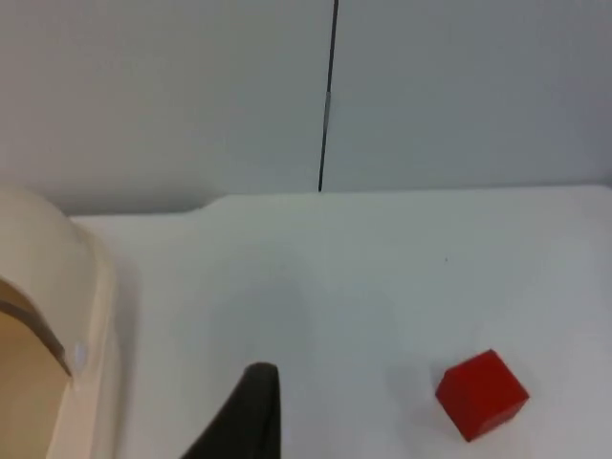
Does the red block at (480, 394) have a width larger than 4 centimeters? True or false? true
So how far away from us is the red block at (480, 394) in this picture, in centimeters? ~47.0 centimeters
